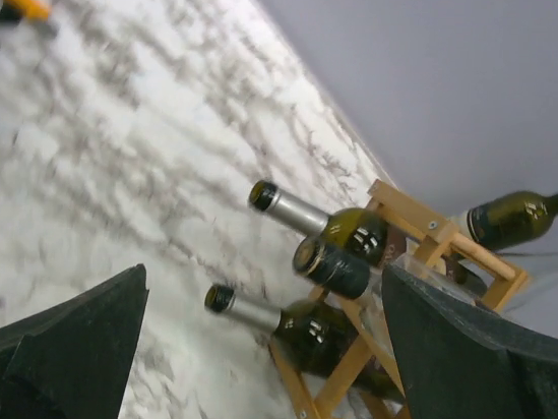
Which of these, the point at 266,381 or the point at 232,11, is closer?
the point at 266,381

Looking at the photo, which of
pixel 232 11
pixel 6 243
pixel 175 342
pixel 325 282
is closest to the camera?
pixel 325 282

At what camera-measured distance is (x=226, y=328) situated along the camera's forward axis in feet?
1.449

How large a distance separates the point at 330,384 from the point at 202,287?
0.175m

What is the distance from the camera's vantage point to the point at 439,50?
23.34 inches

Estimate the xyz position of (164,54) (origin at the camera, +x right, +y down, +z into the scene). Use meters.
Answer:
(-0.154, -0.207, 0.537)

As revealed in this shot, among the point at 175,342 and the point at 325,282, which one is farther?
the point at 175,342

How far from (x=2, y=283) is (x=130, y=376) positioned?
0.140 metres

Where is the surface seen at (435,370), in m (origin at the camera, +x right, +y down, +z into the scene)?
(0.038, 0.040, 0.096)

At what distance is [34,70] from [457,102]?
1.871ft

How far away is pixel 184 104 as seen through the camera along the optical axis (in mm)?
526

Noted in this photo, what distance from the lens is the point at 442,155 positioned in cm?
67.2

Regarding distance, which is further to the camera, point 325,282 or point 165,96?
point 165,96

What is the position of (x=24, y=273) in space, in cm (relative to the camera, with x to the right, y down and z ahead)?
(-22.9, 5.7, 35.3)

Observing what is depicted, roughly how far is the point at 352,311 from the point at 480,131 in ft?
1.347

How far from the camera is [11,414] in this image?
0.239 ft

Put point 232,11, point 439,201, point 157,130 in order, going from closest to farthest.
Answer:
point 157,130, point 232,11, point 439,201

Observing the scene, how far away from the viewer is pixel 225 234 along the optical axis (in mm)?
487

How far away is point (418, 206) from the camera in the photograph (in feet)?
1.190

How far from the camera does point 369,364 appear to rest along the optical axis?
0.395m

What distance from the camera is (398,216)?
0.387 meters

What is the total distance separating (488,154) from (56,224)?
61.0 cm

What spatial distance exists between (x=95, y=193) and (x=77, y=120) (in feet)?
0.285
